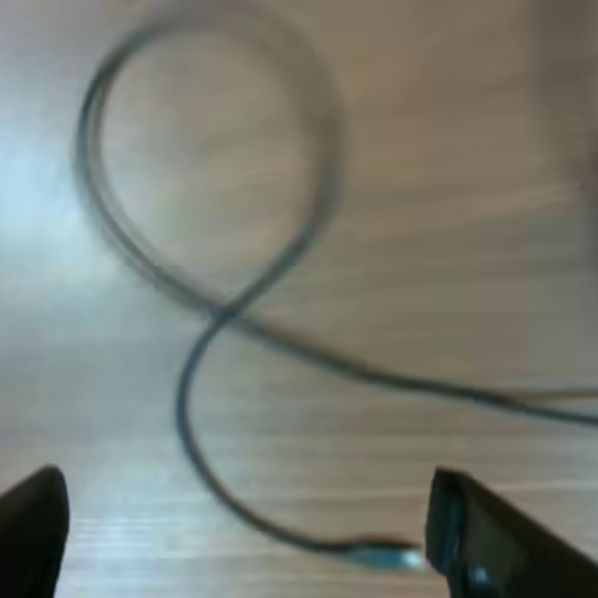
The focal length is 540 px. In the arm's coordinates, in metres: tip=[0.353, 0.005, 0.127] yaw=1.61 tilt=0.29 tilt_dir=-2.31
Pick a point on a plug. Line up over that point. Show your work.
Plug: at (384, 553)
Spot straight below the gripper: (326, 306)
Error right in the picture ~ 0.031 m
Error up in the picture ~ -0.116 m
Picture right, in the arm's axes = (cos(yaw), sin(yaw)) = (cos(1.61), sin(1.61)) = (-0.039, 0.999)
Picture up, in the arm's axes = (-sin(yaw), cos(yaw)) = (-0.999, -0.039)
Move = error right * picture right + error up * picture up = 0.031 * (-0.039, 0.999) + (-0.116) * (-0.999, -0.039) = (0.115, 0.035) m
New position = tip + move = (0.353, 0.005) + (0.115, 0.035) = (0.468, 0.040) m
Distance to move = sqrt(0.115**2 + 0.035**2) = 0.120 m
Lined up to begin with (within 0.02 m)? 0.120 >= 0.02, so no
